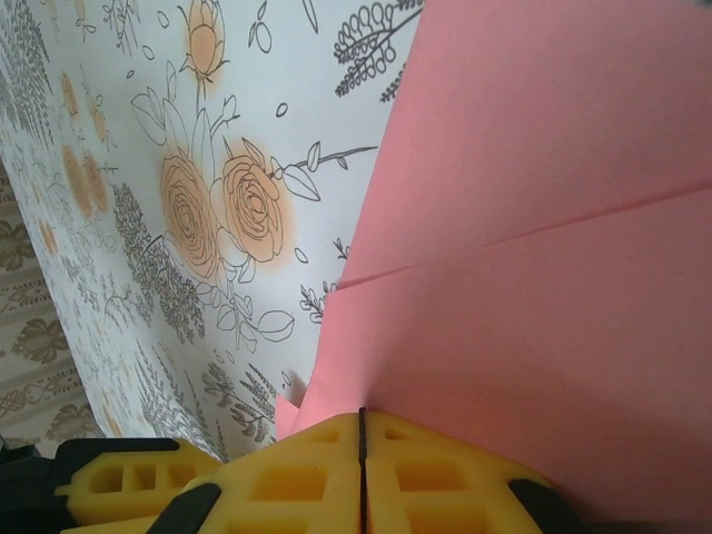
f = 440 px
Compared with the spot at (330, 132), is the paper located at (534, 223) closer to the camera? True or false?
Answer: true
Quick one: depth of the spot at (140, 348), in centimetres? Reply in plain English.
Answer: The spot at (140, 348) sits 24.1 cm from the camera.
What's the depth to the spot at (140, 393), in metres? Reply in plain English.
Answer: Measured from the camera, the spot at (140, 393) is 0.281 m away.
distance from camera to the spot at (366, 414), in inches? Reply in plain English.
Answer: The estimated depth of the spot at (366, 414) from the camera is 3.4 in.
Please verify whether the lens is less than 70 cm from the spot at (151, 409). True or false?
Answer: true
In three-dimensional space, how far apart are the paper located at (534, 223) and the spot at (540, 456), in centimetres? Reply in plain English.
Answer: The 3D distance between the paper located at (534, 223) and the spot at (540, 456) comes to 3.4 cm.
